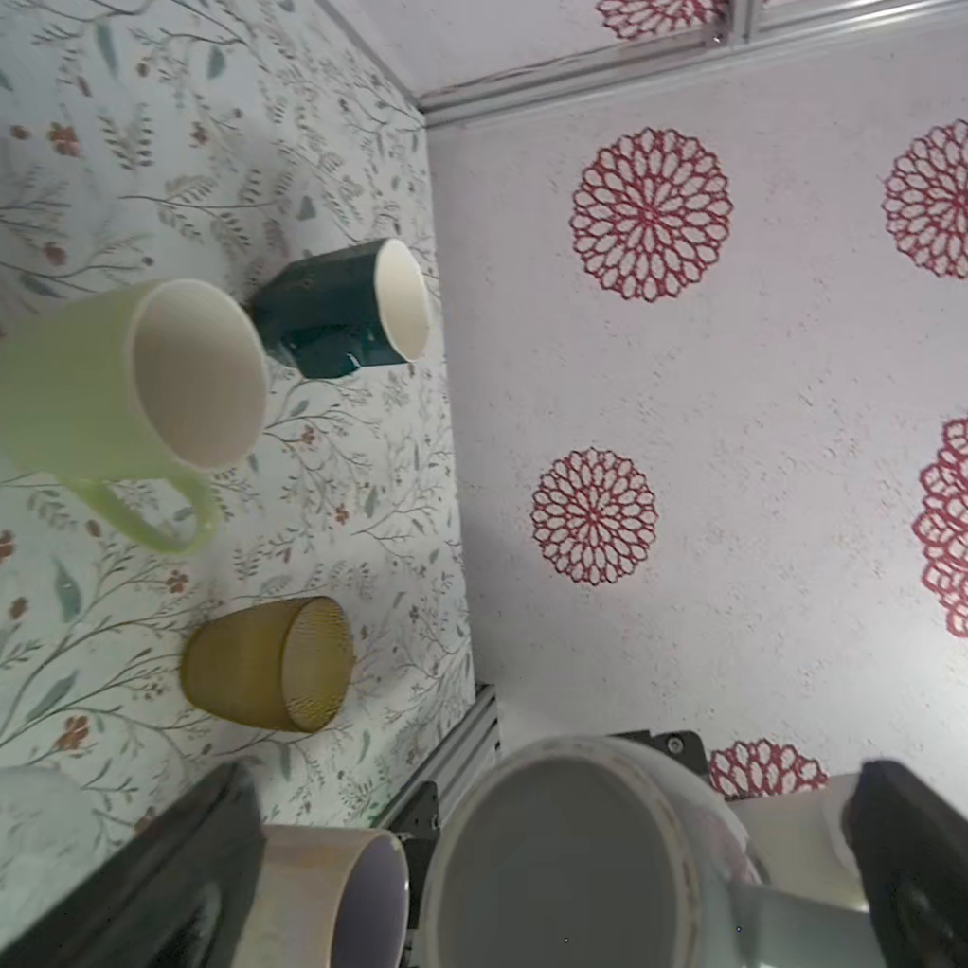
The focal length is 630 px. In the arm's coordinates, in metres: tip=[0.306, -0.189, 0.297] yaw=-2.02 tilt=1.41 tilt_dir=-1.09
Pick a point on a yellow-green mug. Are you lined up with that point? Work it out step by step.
Yellow-green mug: pixel (116, 386)
Spot straight below the gripper: left of the picture
Offset right in the picture ≈ 0.065 m
Offset up in the picture ≈ 0.131 m
Picture right, in the arm's axes = (cos(yaw), sin(yaw)) = (cos(-2.02), sin(-2.02)) = (-0.434, -0.901)
Picture up, in the arm's axes = (-sin(yaw), cos(yaw)) = (0.901, -0.434)
Move = offset right × picture right + offset up × picture up = 0.065 × (-0.434, -0.901) + 0.131 × (0.901, -0.434) = (0.090, -0.115) m
New position = tip + move = (0.306, -0.189) + (0.090, -0.115) = (0.396, -0.304) m
Distance to move = √(0.090² + (-0.115)²) = 0.146 m
Lined up (within 0.02 m)? 0.146 ≥ 0.02, so no
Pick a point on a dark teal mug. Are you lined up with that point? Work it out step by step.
Dark teal mug: pixel (344, 308)
Spot straight below the gripper: left of the picture
Offset right in the picture ≈ 0.207 m
Offset up in the picture ≈ 0.268 m
Picture right, in the arm's axes = (cos(yaw), sin(yaw)) = (cos(-2.02), sin(-2.02)) = (-0.434, -0.901)
Picture up, in the arm's axes = (-sin(yaw), cos(yaw)) = (0.901, -0.434)
Move = offset right × picture right + offset up × picture up = 0.207 × (-0.434, -0.901) + 0.268 × (0.901, -0.434) = (0.152, -0.303) m
New position = tip + move = (0.306, -0.189) + (0.152, -0.303) = (0.458, -0.492) m
Distance to move = √(0.152² + (-0.303)²) = 0.339 m
Lined up (within 0.02 m)? 0.339 ≥ 0.02, so no
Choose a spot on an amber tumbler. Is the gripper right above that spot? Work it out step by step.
Amber tumbler: pixel (268, 663)
Spot straight below the gripper: left of the picture
Offset right in the picture ≈ 0.216 m
Offset up in the picture ≈ 0.052 m
Picture right, in the arm's axes = (cos(yaw), sin(yaw)) = (cos(-2.02), sin(-2.02)) = (-0.434, -0.901)
Picture up, in the arm's axes = (-sin(yaw), cos(yaw)) = (0.901, -0.434)
Move = offset right × picture right + offset up × picture up = 0.216 × (-0.434, -0.901) + 0.052 × (0.901, -0.434) = (-0.047, -0.217) m
New position = tip + move = (0.306, -0.189) + (-0.047, -0.217) = (0.259, -0.406) m
Distance to move = √((-0.047)² + (-0.217)²) = 0.222 m
Lined up (within 0.02 m)? 0.222 ≥ 0.02, so no
